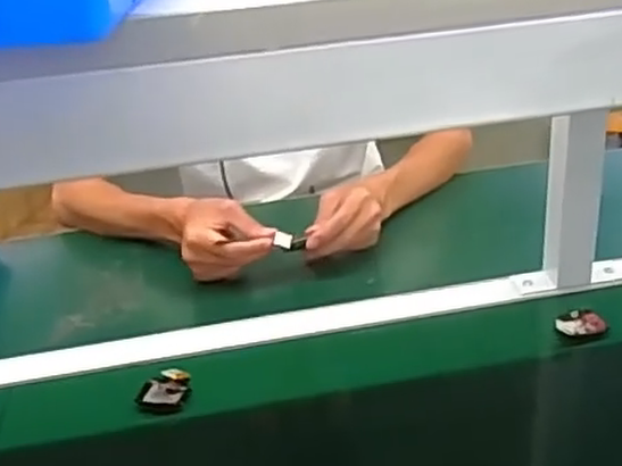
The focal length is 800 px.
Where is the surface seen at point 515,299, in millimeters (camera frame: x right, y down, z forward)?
(217, 71, 843)

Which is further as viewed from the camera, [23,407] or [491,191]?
[491,191]

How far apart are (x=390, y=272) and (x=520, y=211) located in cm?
20.0

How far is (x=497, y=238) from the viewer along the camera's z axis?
1098 mm

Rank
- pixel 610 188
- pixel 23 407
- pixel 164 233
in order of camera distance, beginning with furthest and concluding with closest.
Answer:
1. pixel 610 188
2. pixel 164 233
3. pixel 23 407

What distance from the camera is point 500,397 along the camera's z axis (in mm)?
1081

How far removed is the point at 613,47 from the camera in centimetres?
30.3

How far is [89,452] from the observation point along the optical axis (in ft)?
3.834

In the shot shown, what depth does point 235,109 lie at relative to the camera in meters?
0.295

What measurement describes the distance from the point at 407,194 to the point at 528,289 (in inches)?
9.40

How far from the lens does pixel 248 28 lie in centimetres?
28.0

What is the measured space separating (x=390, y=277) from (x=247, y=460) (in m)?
0.336

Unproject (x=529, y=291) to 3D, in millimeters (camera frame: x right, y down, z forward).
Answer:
(230, 62, 837)

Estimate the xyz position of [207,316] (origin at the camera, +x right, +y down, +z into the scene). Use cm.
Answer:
(-11.9, 9.6, 91.9)

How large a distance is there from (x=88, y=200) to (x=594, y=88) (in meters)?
0.791

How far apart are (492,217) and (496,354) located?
23.5 cm

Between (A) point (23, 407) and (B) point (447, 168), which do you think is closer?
(A) point (23, 407)

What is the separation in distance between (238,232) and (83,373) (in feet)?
0.741

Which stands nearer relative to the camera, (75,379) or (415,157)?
(75,379)

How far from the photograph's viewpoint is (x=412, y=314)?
0.858 metres

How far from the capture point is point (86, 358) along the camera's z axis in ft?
2.618

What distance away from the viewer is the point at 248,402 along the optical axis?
1.144 m

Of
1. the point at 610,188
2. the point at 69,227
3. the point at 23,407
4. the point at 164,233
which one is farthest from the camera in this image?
the point at 610,188
